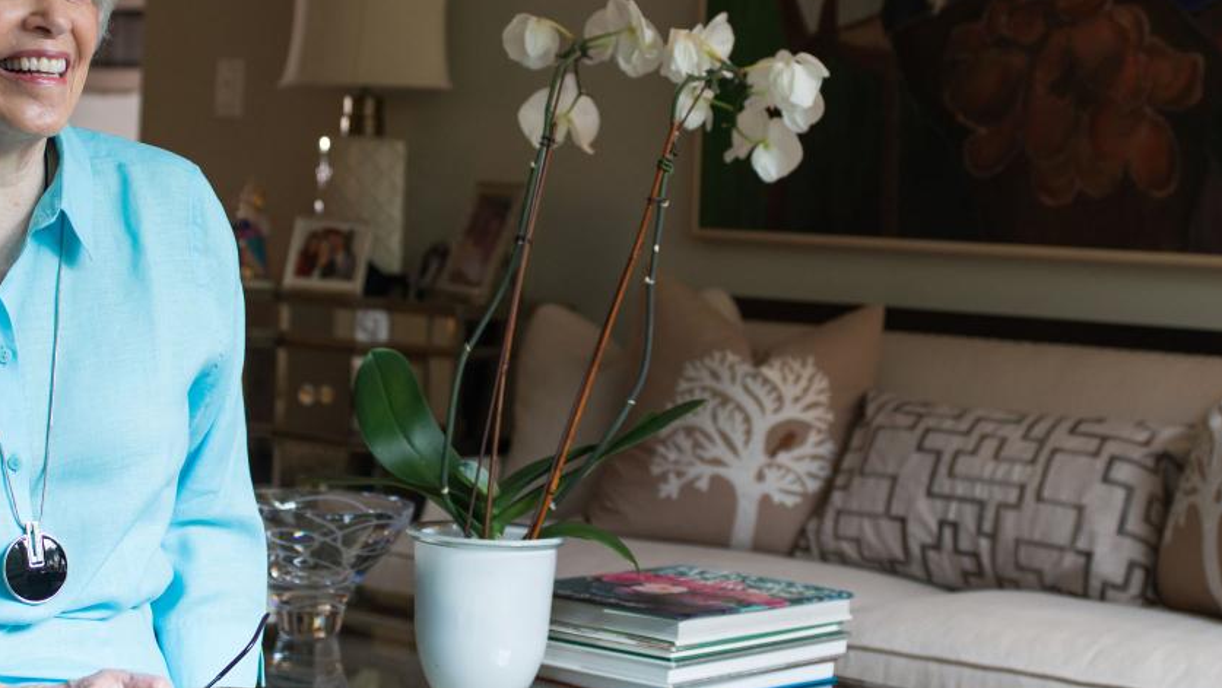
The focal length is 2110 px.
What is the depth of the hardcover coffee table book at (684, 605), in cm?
239.1
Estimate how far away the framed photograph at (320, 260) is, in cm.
455.5
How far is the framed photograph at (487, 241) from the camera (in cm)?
444.9
